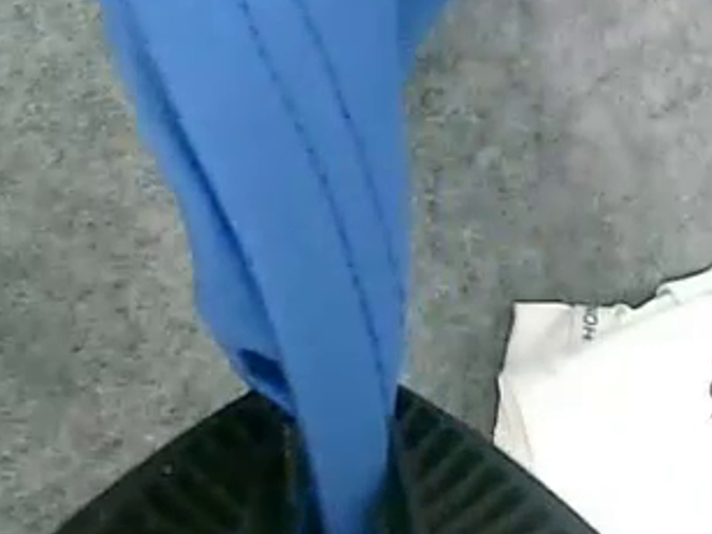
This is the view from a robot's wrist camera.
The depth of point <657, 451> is 29.4 cm.
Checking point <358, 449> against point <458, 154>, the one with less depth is point <358, 449>.
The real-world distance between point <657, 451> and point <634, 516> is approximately 2.0 cm.
